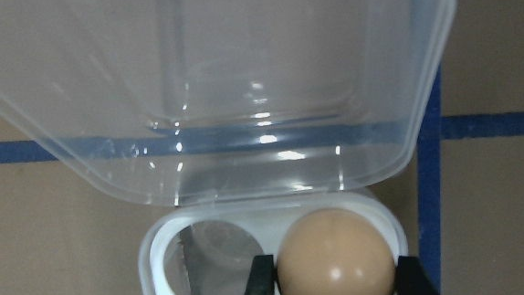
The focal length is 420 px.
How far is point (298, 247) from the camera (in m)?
0.14
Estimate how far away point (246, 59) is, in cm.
17.5
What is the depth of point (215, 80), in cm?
17.7
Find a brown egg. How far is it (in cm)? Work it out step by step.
Position in the image: (335, 259)
Endpoints: (276, 265), (393, 280)
Apparent size = sqrt((393 - 276)^2 + (280 - 265)^2) = 118 px
Physical size: about 3.9 cm
Depth = focal length * physical size / apparent size = 420 * 3.9 / 118 = 13.9 cm
